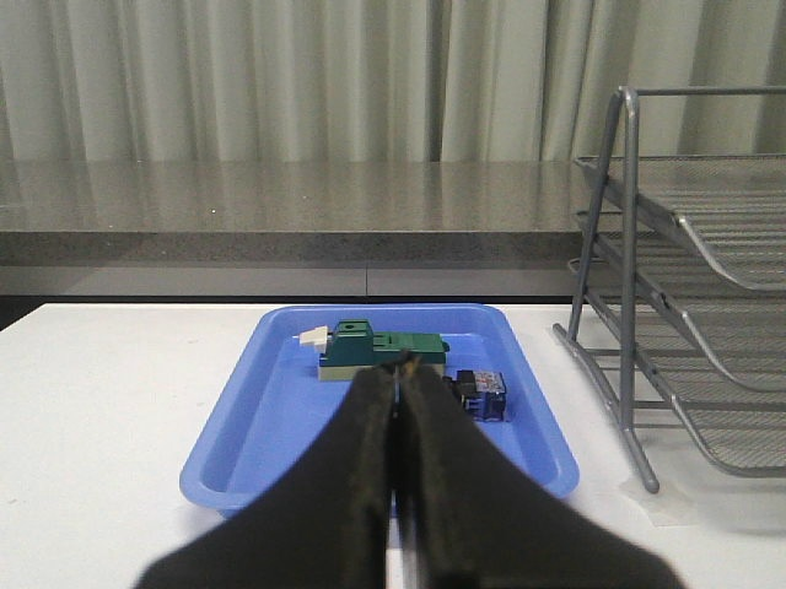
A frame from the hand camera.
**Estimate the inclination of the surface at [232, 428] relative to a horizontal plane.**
62°

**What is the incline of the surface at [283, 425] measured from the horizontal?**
3°

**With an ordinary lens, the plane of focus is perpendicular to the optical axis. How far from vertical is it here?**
21°

